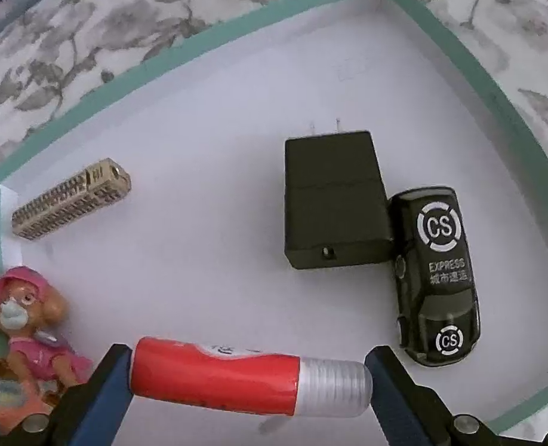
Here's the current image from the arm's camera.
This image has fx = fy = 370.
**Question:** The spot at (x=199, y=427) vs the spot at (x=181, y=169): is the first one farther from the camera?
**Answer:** No.

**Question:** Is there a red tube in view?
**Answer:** Yes.

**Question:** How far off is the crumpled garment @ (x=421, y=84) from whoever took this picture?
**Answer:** I don't see any crumpled garment in this image.

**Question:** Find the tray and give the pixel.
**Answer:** (x=525, y=143)

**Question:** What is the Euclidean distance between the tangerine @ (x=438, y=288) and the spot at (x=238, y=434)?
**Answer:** I don't see any tangerine in this image.

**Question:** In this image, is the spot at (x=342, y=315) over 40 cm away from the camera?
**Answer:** No.

